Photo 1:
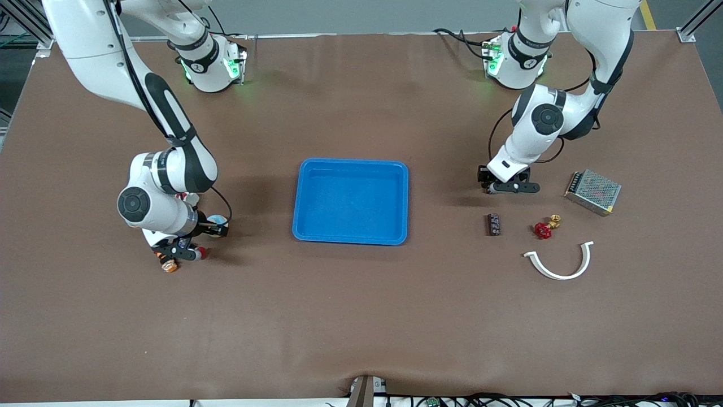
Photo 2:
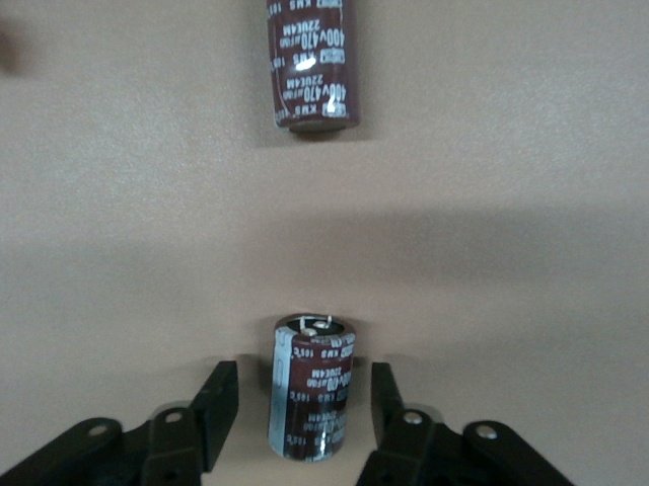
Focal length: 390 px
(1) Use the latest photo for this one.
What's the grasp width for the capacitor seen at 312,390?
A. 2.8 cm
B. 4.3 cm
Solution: A
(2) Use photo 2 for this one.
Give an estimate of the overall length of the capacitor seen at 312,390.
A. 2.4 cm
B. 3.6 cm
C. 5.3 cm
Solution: C
